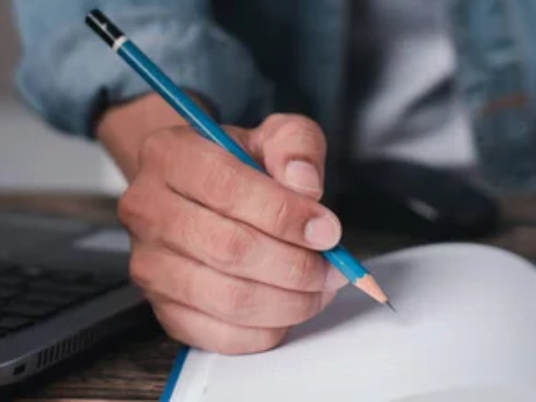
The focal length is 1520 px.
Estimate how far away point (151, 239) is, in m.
0.561
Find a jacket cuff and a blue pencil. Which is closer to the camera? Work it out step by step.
Jacket cuff: at (109, 80), depth ≈ 66.3 cm
Blue pencil: at (216, 136), depth ≈ 54.5 cm
Comparison: 54.5 < 66.3
Closer: blue pencil
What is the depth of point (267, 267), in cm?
51.8
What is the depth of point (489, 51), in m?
0.907
